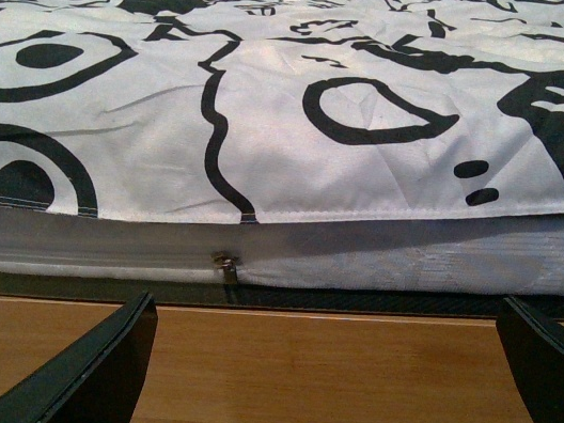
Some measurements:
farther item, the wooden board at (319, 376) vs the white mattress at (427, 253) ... the wooden board
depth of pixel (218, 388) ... 272 millimetres
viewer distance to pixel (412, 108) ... 211 millimetres
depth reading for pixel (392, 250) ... 220 millimetres
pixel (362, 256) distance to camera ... 223 millimetres
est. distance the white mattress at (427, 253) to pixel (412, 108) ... 74 millimetres
